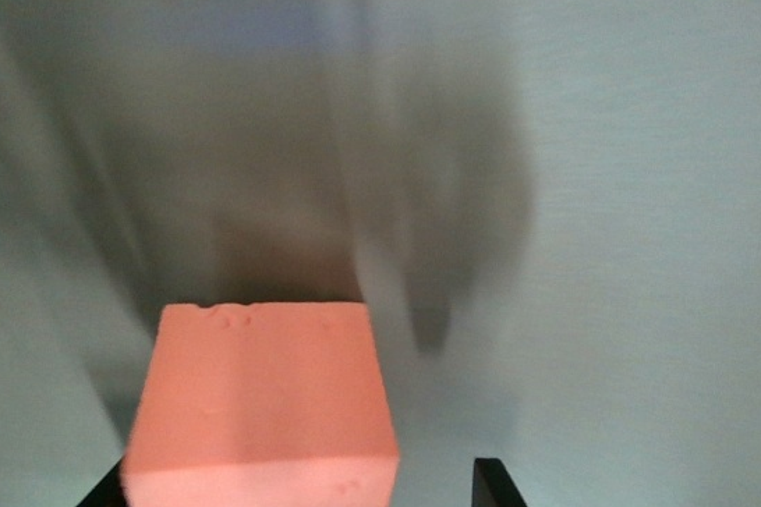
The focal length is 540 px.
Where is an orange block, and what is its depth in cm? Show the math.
Location: (258, 468)
Edges: (128, 452), (397, 445)
Span in pixels = √((397 - 128)² + (452 - 445)²) = 269 px
True span ≈ 5.6 cm
Distance from the camera = focal length × true span / span in pixels = 540 × 5.6 / 269 = 11.2 cm
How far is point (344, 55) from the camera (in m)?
0.126
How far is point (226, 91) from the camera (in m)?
0.134
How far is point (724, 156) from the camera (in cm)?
12.9
